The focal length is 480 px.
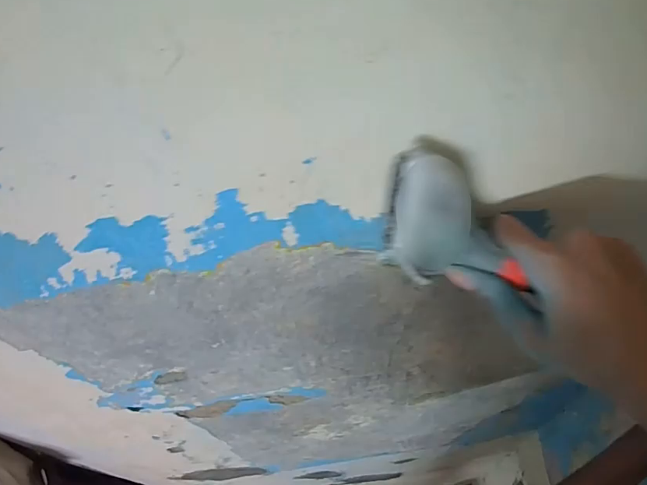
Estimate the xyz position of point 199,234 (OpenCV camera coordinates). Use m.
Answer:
(-0.069, -0.006, 0.262)

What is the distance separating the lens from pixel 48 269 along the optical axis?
266mm

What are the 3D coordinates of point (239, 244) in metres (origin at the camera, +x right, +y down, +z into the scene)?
(-0.049, 0.000, 0.276)

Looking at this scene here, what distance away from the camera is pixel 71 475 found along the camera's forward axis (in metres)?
0.726

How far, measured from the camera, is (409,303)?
36.5 cm

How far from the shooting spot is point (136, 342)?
360 mm

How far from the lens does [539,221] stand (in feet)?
0.934

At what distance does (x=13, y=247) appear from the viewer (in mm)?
243

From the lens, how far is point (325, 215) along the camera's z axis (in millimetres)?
264

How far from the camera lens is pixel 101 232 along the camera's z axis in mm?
248

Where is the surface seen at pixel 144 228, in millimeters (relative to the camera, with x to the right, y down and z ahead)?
(-98, -11, 252)

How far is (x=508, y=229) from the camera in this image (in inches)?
9.87
